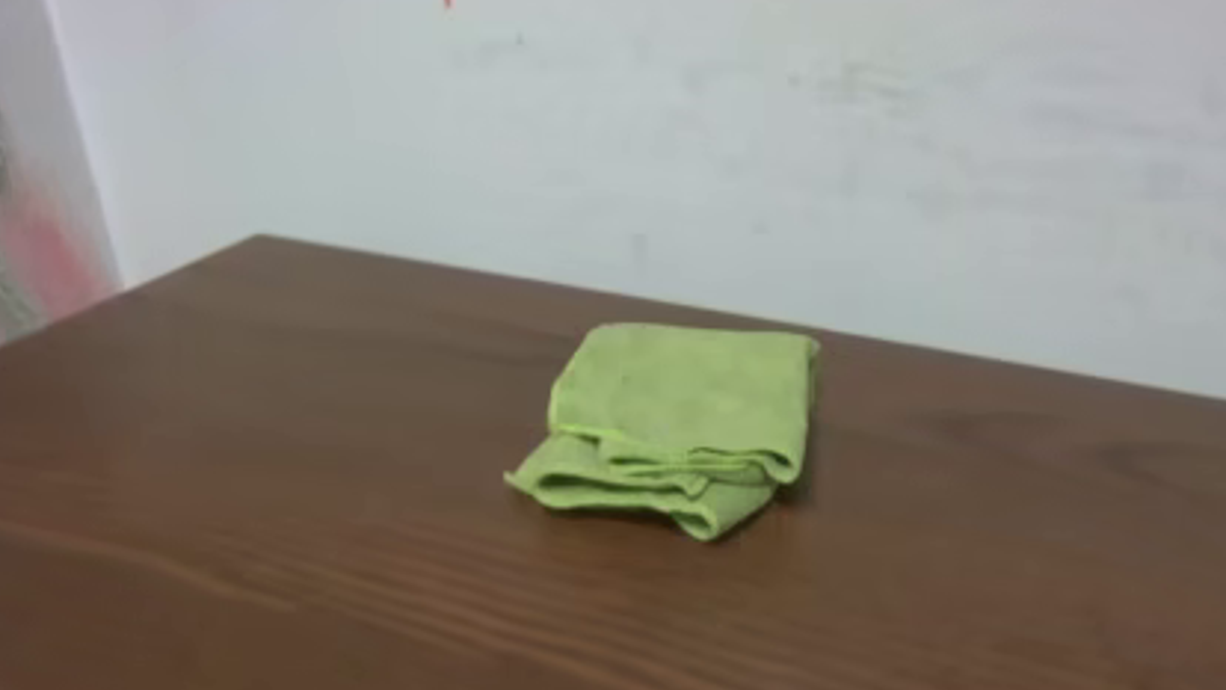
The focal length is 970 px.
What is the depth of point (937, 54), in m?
0.558
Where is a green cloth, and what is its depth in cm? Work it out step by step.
Position in the image: (679, 398)
Edge pixels: (549, 410), (804, 444)
Apparent span = sqrt((804 - 549)**2 + (444 - 410)**2) = 257 px
Real span ~ 11.7 cm
Distance from the camera = focal length * real span / apparent span = 970 * 11.7 / 257 = 44.2 cm
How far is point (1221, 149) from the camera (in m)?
0.537
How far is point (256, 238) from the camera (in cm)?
71.5
